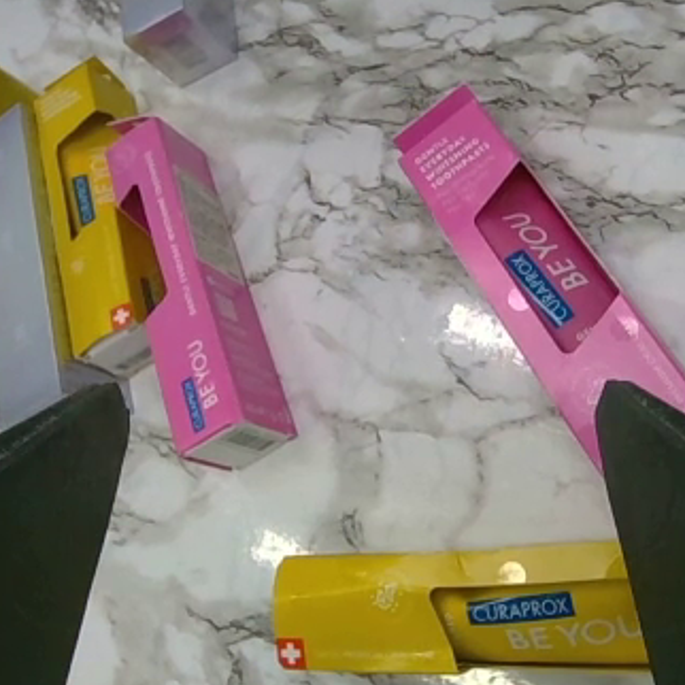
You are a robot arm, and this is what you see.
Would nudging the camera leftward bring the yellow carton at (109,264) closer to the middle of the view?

yes

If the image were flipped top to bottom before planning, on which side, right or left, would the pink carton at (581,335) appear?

right

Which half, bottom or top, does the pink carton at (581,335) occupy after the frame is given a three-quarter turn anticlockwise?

bottom

